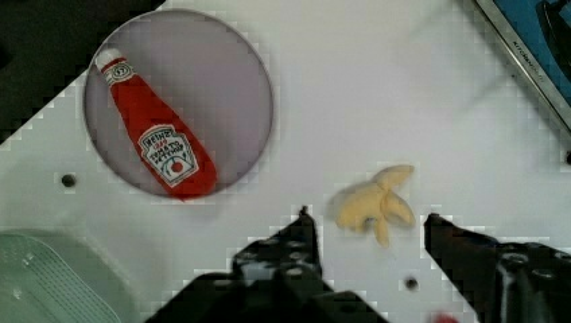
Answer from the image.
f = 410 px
Determine whether the banana is located at a distance greater than 30 centimeters from the camera. Return JSON.
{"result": true}
Find the distance between the surface at (377, 143) and the camera. [centimeters] Return JSON.
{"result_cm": 54.4}
